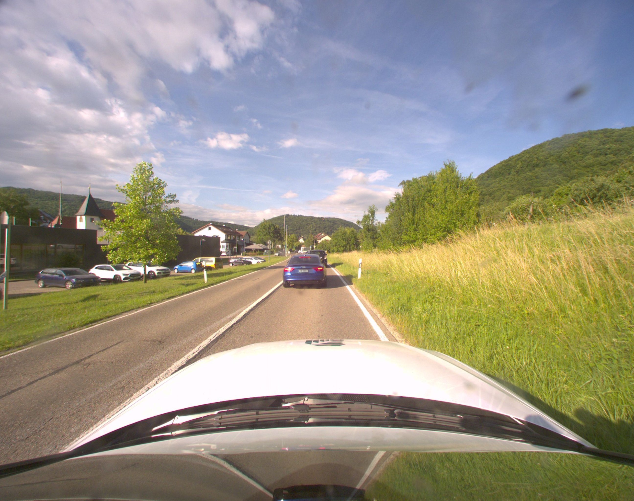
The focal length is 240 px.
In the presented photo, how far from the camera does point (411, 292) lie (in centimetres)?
656

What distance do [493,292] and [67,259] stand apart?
3746 centimetres

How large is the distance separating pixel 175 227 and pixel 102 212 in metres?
85.5

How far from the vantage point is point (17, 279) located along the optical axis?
2204 centimetres

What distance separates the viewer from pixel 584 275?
3.99m

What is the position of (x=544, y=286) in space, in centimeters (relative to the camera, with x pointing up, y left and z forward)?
(-68, -416, 443)

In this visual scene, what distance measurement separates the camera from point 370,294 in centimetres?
743

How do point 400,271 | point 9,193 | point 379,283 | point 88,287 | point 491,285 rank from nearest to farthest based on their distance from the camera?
1. point 491,285
2. point 379,283
3. point 400,271
4. point 88,287
5. point 9,193

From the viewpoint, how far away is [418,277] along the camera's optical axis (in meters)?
8.76

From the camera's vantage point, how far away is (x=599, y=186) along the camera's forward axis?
2383cm

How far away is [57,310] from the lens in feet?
24.7

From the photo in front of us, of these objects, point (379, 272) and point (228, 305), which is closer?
point (228, 305)

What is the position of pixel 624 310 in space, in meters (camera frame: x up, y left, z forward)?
(-0.80, -4.03, 3.15)

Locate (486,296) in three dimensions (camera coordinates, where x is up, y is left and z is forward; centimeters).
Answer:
(-97, -342, 491)

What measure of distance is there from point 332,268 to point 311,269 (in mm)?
11087

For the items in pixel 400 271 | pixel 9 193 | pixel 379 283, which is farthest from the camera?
pixel 9 193

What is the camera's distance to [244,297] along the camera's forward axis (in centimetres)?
781

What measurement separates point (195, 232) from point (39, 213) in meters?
33.0

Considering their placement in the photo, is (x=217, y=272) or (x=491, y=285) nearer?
(x=491, y=285)

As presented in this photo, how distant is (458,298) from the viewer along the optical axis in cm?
589

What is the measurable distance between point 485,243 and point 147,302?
11388 mm

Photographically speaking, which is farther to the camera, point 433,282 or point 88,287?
point 88,287

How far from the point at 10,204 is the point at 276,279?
2904 inches
